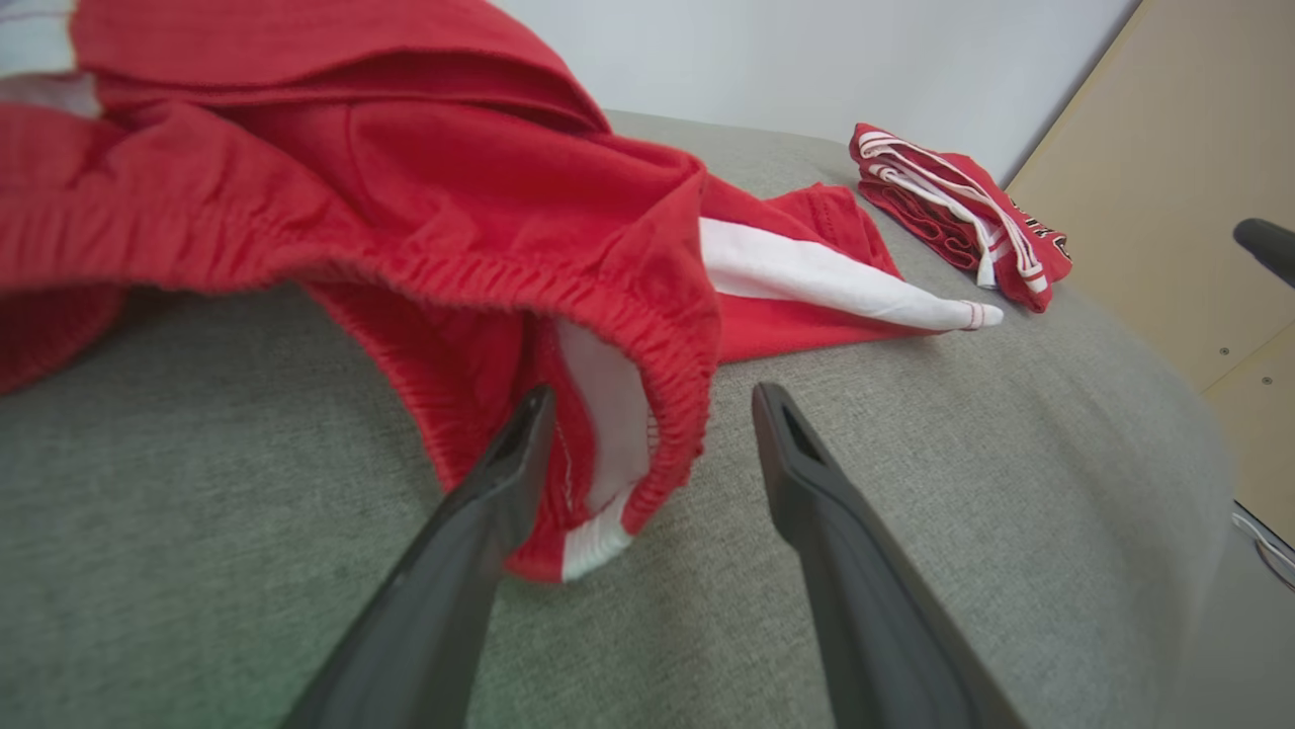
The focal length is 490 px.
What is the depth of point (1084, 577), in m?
0.168
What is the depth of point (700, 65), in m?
0.534
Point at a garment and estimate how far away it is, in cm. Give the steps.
Location: (933, 188)
Endpoints: (854, 129), (1052, 282)
Apparent size = √((1052 - 854)² + (282 - 129)²) = 250 px
True size ≈ 15.7 cm
Distance from the camera = focal length · true size / apparent size = 490 · 15.7 / 250 = 30.8 cm
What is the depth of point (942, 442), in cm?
18.8
